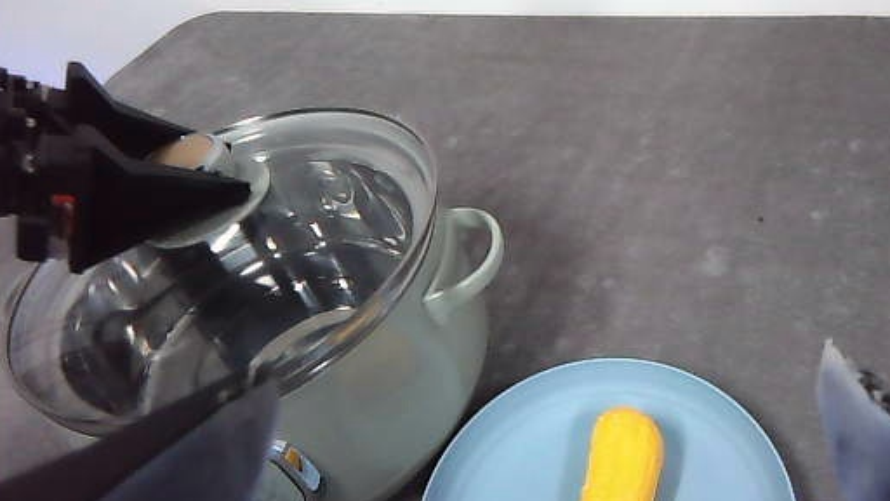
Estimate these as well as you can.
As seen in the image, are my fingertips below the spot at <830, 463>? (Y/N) N
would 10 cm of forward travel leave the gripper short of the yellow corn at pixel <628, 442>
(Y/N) Y
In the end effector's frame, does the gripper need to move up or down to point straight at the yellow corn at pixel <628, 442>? down
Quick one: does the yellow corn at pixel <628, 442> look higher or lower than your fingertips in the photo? lower
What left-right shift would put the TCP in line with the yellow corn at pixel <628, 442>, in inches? 1.6 in right
